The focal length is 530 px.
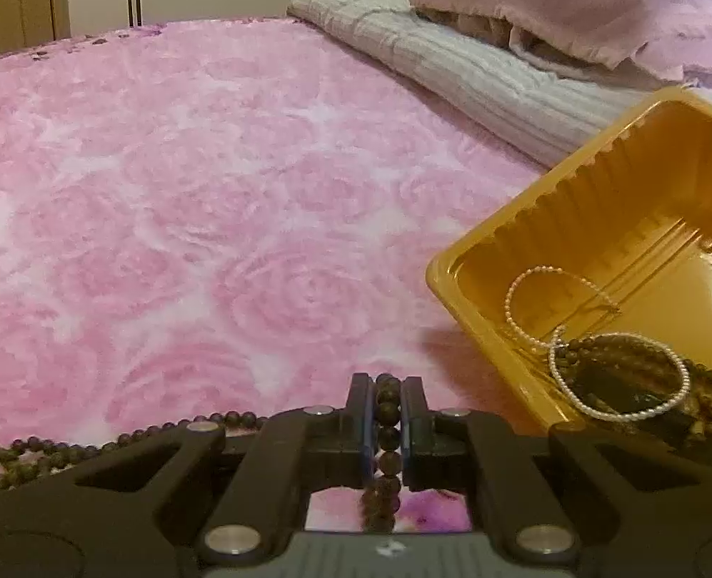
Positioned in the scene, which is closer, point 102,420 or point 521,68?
point 102,420

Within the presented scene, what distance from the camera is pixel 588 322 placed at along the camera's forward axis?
0.287 meters

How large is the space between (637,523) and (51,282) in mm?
374

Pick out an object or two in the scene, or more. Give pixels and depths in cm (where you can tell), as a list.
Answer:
- pink rose-patterned blanket (154, 206): 42.8 cm
- tray (553, 206): 28.9 cm
- small dark bead bracelet (385, 472)
- long dark bead necklace (46, 451)

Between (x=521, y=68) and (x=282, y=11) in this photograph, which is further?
(x=282, y=11)

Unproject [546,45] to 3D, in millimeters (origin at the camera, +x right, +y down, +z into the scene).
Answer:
(227, -292, 561)

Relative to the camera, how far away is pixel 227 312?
1.055 feet

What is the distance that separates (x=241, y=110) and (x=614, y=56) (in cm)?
43.7

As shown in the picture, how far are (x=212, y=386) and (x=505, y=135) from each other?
0.416 meters

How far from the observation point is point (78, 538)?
57 mm

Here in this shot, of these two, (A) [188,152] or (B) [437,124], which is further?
(B) [437,124]

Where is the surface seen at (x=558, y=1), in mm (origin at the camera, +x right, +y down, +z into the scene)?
(227, -325, 508)

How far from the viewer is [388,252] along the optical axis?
1.263 ft

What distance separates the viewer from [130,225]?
400 mm

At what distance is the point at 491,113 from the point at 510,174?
88mm

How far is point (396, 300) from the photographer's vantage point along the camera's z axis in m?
0.339

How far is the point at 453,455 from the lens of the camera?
95 millimetres

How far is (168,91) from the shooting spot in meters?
0.691
